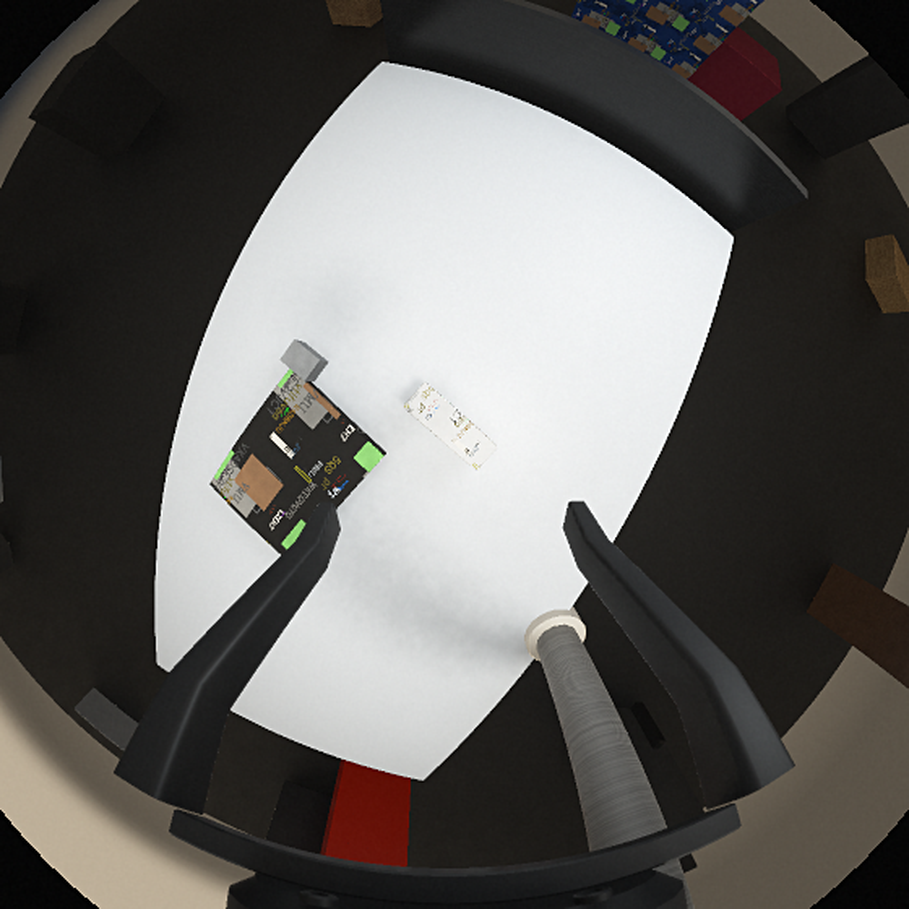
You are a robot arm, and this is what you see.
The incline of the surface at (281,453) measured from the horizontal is 0 deg.
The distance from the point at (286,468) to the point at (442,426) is 195 millimeters.
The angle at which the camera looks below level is 79 deg.
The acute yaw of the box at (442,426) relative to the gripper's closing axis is 42 deg.
